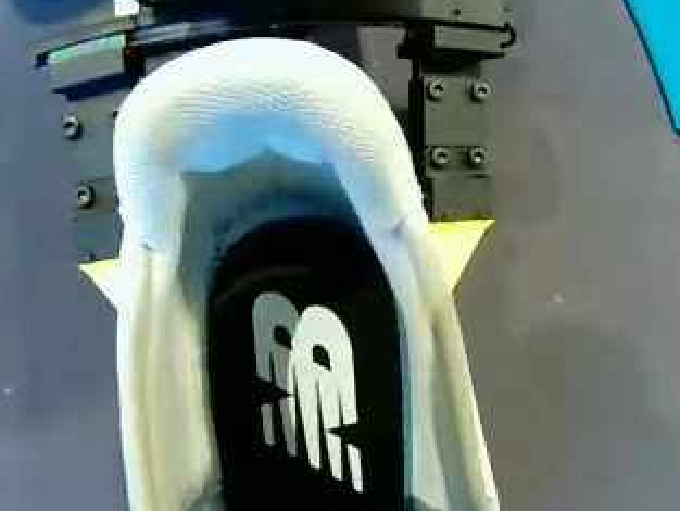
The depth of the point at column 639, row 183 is 19.3 centimeters.
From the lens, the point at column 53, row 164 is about 17.5 centimeters away.
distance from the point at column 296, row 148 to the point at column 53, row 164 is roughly 16.2 centimeters
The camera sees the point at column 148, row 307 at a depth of 8.3 centimeters.
